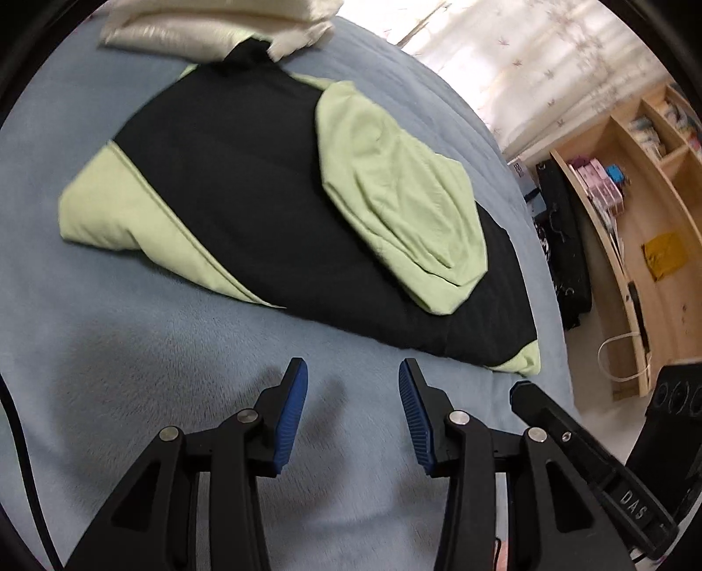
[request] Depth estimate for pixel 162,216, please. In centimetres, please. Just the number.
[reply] 10.9
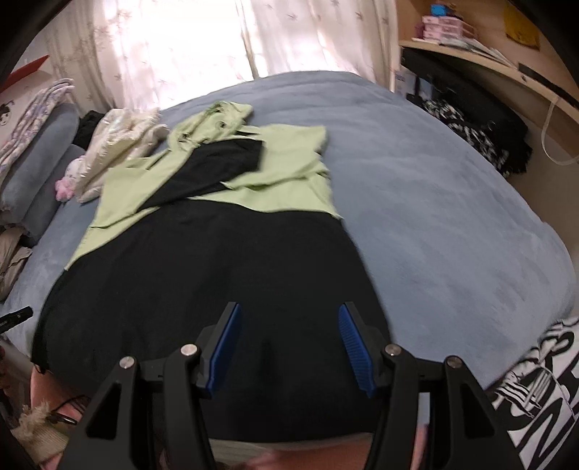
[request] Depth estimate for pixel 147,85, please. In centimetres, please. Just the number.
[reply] 93.5
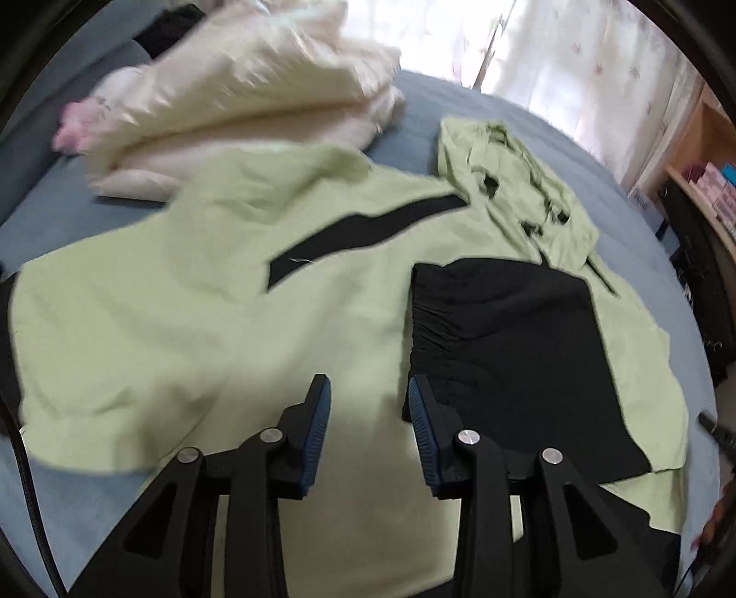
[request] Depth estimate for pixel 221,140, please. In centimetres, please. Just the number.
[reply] 17.2
